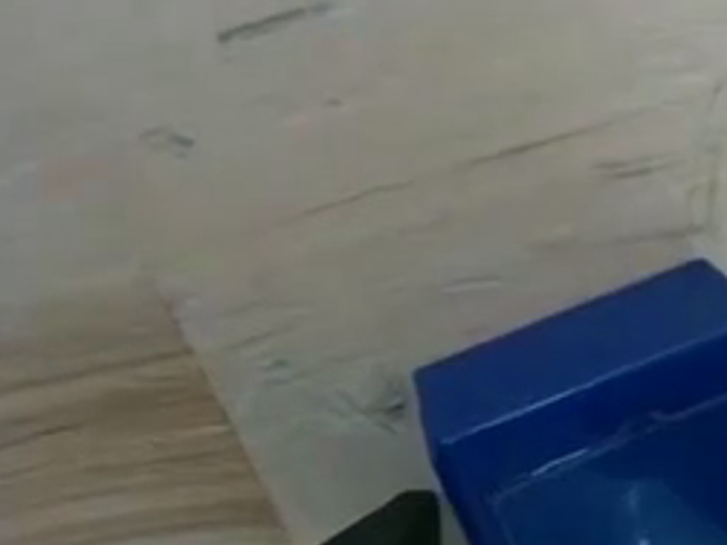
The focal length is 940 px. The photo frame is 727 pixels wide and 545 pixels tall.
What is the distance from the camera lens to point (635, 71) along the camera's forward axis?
0.09 meters

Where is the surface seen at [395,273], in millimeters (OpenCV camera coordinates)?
(3, 0, 92)

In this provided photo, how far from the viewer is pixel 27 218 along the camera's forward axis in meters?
0.09

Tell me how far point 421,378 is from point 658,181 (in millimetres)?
31

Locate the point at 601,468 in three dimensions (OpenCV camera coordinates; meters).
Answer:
(0.022, 0.018, 0.086)

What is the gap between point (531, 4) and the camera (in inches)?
3.30

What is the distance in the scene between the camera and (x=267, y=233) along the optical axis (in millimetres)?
89

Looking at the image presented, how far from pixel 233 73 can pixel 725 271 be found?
2.04 inches

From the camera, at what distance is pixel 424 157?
0.09 metres

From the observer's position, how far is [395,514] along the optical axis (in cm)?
9.6

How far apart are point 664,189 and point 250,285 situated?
41 mm

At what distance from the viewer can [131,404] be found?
94 mm

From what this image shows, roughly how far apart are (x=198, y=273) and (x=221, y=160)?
0.01 metres

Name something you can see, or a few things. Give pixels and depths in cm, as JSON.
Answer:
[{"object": "glossy dark blue rectangular block", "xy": [635, 543], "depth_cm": 8.8}]

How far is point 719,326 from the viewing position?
0.08 meters
